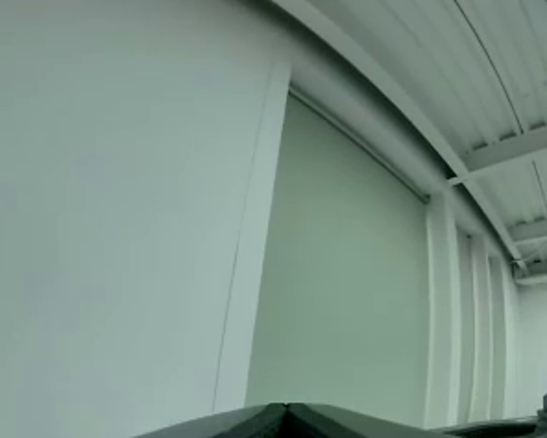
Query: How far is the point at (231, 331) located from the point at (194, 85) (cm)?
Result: 81
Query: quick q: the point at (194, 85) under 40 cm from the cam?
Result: no
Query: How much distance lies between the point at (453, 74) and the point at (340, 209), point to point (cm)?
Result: 117
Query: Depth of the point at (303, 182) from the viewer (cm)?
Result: 134
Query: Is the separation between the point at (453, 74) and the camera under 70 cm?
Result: no
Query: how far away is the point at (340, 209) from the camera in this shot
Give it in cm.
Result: 144
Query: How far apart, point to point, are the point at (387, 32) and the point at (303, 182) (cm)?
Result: 101
